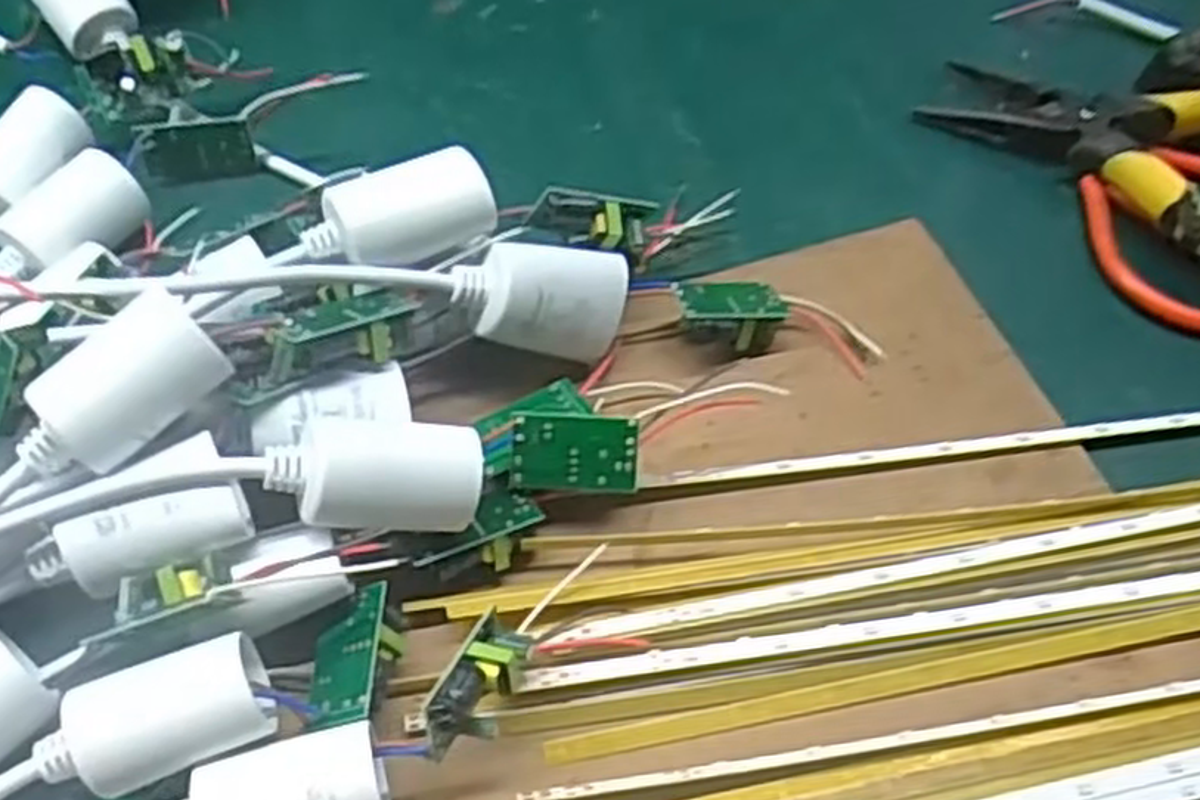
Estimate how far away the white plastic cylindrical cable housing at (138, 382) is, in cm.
26.5
